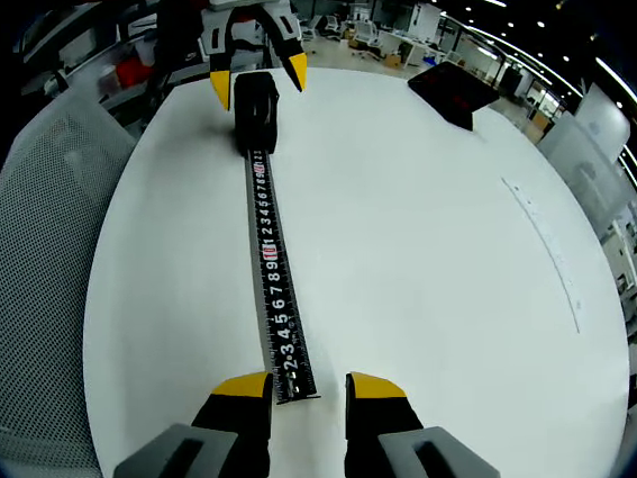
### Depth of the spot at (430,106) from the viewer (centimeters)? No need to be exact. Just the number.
43

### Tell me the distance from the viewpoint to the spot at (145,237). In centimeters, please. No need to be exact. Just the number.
18

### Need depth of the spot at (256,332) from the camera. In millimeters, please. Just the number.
146

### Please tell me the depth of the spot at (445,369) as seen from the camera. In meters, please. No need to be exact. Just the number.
0.14

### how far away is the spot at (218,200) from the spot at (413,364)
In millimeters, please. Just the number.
217

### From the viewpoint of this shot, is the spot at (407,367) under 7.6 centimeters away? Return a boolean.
False

